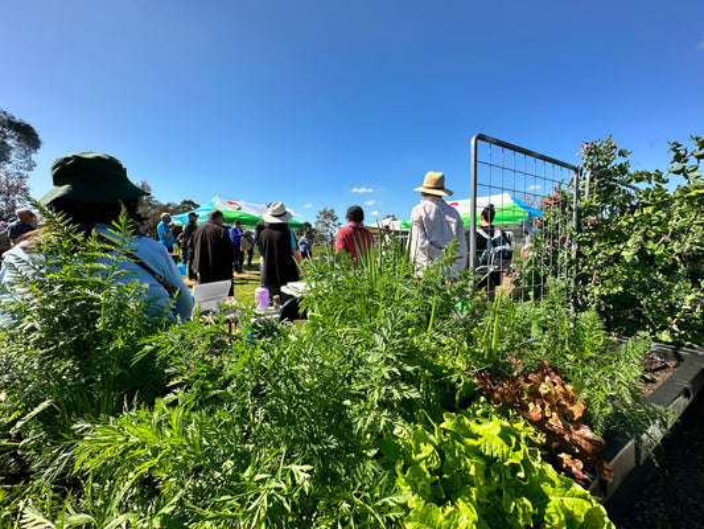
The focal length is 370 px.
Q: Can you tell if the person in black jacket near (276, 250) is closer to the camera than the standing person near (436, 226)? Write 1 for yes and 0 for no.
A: 0
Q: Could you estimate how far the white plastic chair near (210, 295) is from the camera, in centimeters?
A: ~278 centimeters.
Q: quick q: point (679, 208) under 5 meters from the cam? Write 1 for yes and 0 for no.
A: 1
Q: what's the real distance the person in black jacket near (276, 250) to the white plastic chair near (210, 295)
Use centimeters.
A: ~165 centimeters.
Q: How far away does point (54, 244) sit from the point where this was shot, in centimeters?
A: ~127 centimeters.
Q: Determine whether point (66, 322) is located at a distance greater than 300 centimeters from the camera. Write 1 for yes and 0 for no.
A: 0
